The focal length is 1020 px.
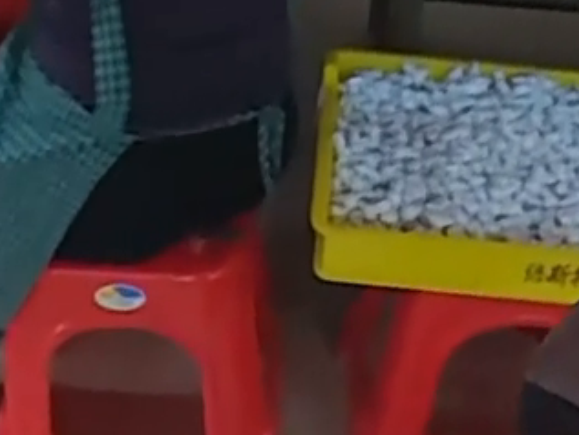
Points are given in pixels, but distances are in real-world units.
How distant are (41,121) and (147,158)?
0.392 feet

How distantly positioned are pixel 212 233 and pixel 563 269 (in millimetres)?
426

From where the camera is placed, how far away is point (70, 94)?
1090 millimetres

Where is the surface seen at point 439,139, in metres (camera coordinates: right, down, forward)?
(0.194, -0.100, 1.319)

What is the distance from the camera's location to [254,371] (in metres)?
1.387

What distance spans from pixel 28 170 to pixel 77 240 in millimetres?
117

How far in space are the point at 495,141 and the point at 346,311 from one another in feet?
1.624

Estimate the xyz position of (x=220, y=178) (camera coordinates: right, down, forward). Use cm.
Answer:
(-8.3, -4.7, 122.8)

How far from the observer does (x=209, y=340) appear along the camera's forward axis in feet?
4.342

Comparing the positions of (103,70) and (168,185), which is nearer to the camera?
(103,70)

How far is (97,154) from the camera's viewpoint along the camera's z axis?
1.097 m

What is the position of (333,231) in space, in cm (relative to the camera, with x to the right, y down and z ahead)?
(5.0, 1.6, 117.0)

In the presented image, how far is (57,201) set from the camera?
1138 mm

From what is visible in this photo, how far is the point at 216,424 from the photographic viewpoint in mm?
1396

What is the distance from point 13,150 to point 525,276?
0.597 m

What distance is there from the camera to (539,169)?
1.284 meters

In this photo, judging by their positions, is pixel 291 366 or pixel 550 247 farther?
pixel 291 366

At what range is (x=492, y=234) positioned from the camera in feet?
3.963

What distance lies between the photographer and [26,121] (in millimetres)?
1107

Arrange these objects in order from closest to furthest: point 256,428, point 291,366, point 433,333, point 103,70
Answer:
point 103,70
point 433,333
point 256,428
point 291,366

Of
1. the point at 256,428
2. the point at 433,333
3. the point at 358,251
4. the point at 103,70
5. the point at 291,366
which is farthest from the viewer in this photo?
the point at 291,366

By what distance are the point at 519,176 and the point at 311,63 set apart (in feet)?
1.659

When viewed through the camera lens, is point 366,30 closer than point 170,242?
No
